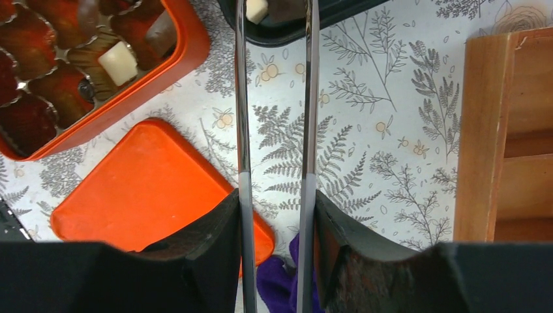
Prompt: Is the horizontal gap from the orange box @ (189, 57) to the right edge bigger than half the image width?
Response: yes

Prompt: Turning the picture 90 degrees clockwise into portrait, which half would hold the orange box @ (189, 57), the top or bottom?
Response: top

